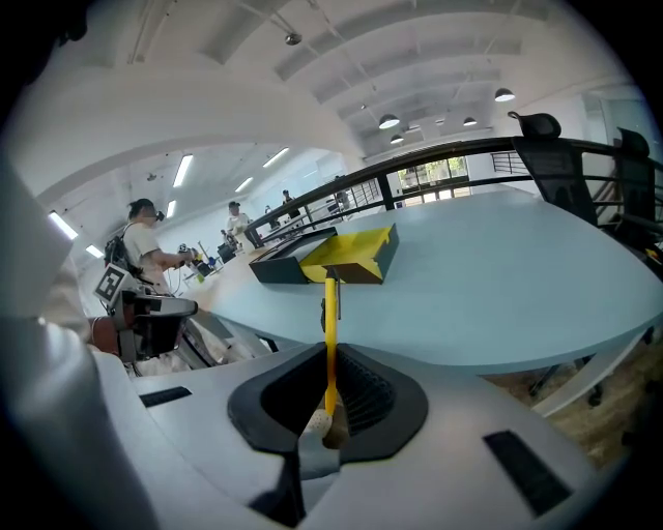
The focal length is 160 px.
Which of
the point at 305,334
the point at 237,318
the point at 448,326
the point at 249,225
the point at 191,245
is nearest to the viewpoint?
the point at 448,326

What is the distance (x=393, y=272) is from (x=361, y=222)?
1.800 feet

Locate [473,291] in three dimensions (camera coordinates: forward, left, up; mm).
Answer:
(181, -202, -33)

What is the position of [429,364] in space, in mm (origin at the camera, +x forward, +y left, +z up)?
(129, -96, -97)

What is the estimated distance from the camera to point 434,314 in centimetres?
18.3

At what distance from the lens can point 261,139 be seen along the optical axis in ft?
5.927

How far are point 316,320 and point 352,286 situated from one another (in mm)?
100

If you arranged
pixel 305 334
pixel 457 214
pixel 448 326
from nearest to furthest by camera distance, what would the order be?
pixel 448 326 < pixel 305 334 < pixel 457 214

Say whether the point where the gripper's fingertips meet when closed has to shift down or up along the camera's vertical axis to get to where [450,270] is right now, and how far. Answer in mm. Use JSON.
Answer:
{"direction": "up", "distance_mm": 49}

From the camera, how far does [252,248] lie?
1.356 metres

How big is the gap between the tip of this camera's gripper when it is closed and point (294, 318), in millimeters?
197

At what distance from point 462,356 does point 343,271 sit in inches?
9.26

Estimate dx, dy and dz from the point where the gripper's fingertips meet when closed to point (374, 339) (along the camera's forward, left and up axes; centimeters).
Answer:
(8.2, -5.9, -3.8)

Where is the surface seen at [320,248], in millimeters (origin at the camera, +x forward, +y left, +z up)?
(441, 37, 55)

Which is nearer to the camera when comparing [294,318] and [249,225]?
[294,318]

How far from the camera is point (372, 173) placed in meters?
0.826

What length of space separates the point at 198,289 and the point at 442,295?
1.399 m

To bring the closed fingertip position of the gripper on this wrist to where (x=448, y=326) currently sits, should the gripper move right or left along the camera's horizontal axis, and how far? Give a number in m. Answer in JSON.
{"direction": "right", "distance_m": 0.145}

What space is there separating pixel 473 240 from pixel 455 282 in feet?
0.537

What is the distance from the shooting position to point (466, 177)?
16.497ft

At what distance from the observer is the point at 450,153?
1.998 ft

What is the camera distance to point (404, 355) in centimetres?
15.4

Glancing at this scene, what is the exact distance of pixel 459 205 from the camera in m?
0.510

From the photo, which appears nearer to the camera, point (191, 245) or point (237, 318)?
point (237, 318)

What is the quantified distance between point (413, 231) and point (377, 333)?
371 mm

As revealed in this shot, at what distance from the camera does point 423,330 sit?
0.170 meters

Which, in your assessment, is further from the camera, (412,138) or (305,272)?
(412,138)
